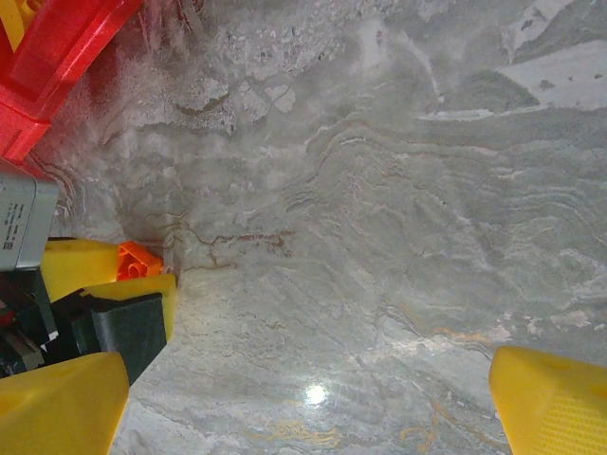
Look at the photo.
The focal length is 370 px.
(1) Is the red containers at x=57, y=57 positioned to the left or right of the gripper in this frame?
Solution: left
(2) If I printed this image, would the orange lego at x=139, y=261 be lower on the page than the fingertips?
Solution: no
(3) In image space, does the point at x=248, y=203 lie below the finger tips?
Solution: no
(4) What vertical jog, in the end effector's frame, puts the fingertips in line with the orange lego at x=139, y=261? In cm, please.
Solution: 4.8cm down
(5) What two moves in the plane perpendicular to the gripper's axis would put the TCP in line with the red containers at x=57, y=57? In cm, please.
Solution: 13.0cm left and 7.1cm up
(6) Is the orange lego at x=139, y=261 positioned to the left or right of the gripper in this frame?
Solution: left
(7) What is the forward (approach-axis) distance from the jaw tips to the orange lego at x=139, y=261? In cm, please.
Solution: 13.6cm
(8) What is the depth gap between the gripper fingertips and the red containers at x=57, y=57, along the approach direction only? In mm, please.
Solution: 144mm
